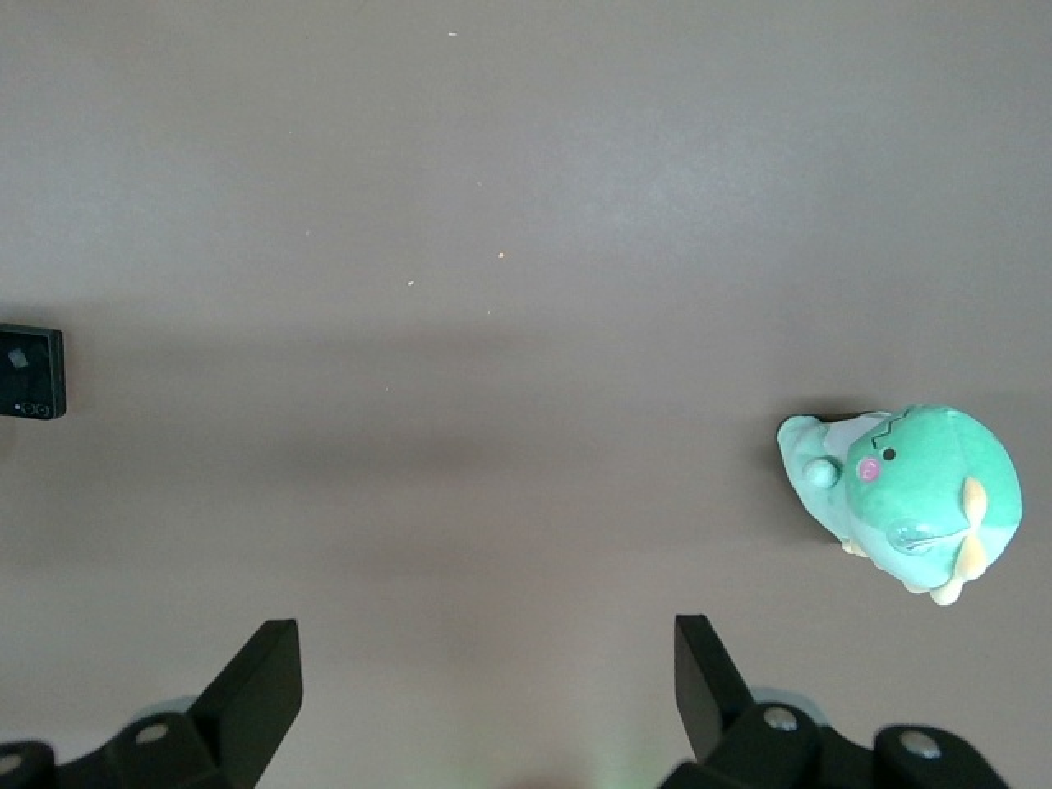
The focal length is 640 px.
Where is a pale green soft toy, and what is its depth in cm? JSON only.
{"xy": [914, 485], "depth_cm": 40.2}
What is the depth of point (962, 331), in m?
0.541
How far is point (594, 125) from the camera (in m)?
0.518
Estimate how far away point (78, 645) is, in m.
0.651
